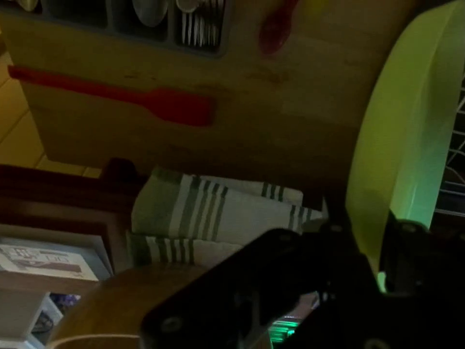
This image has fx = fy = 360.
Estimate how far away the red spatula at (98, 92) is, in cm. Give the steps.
Physical span ≈ 26.8 cm
Endpoints: (11, 77), (213, 113)
Apparent span = √((213 - 11)² + (113 - 77)²) = 205 px
Depth = focal length · physical span / apparent span = 360 · 26.8 / 205 = 47.1 cm
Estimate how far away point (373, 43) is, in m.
0.433
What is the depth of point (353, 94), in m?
0.485
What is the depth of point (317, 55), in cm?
44.6
